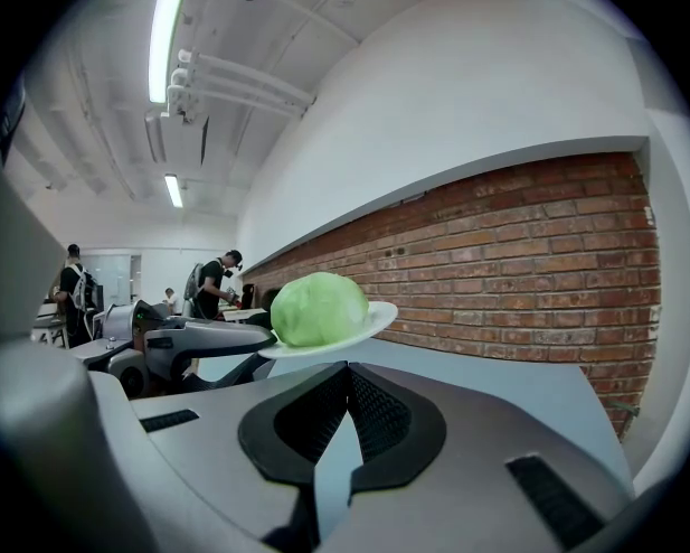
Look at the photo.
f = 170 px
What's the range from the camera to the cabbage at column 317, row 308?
13.7 cm
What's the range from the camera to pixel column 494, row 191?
44.1 cm
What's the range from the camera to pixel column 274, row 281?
202.9 cm
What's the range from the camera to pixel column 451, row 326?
57.1 cm
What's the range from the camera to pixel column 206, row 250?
357.6 cm
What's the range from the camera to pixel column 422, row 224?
66.7 cm
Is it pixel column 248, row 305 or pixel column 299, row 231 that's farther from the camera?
pixel column 248, row 305
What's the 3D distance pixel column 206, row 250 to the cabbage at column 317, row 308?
494.6 cm
